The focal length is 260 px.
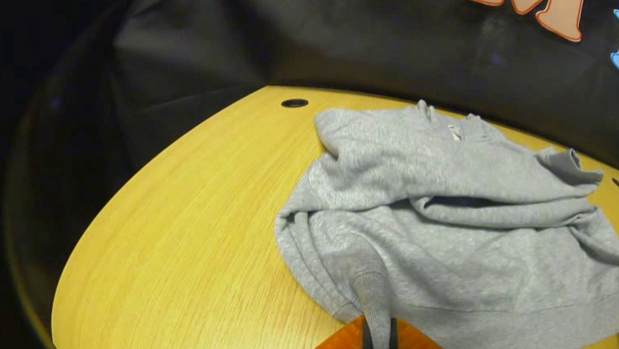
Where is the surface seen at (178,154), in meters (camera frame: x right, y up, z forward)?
(-0.199, 0.041, 0.350)

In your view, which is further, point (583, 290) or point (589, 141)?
point (589, 141)

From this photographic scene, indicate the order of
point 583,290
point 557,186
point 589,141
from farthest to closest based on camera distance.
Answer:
point 589,141 → point 557,186 → point 583,290

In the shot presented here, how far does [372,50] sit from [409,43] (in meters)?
0.077

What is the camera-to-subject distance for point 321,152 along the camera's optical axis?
0.324m

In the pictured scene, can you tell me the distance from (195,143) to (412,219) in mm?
334

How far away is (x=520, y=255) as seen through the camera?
156 millimetres

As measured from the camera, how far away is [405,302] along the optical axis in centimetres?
14.6

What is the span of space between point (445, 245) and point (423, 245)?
0.020 m

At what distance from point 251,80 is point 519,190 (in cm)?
60.0

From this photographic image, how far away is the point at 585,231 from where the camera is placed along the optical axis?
160 mm

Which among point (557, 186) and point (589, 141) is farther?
point (589, 141)

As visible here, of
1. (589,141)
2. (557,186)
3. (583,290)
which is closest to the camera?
(583,290)

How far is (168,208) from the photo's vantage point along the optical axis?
0.254 meters

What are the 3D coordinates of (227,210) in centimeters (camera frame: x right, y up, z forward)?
(-8.3, -3.7, 24.5)

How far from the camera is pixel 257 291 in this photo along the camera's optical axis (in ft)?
0.560

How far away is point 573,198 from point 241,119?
1.719 ft

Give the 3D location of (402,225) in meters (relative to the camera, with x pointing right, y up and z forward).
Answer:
(0.081, -0.050, 0.210)

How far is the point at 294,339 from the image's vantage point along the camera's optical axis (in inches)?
5.40

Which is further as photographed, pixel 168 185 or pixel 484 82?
pixel 484 82

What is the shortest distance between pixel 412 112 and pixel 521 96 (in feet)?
0.862

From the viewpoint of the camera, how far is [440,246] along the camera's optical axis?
0.186 m

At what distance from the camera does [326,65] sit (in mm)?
521
